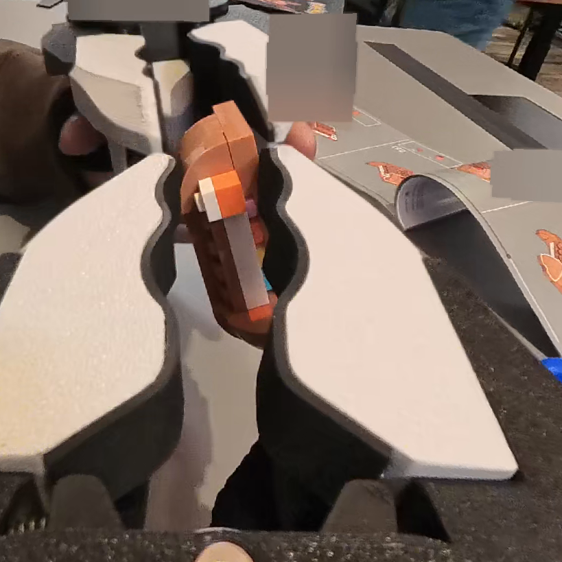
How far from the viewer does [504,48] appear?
438.6 cm

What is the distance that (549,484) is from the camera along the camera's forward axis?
0.070 metres

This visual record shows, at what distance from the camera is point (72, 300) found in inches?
3.25

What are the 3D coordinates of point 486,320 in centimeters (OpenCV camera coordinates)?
(3.0, 0.5, 8.9)

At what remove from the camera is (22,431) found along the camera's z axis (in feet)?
0.219

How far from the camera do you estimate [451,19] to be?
1.282 m

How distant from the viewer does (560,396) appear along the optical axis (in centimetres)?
8.0

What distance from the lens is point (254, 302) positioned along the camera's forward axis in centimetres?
14.6

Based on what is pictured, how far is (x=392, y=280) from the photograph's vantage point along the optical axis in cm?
9.3

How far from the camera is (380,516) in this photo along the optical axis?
0.064 m
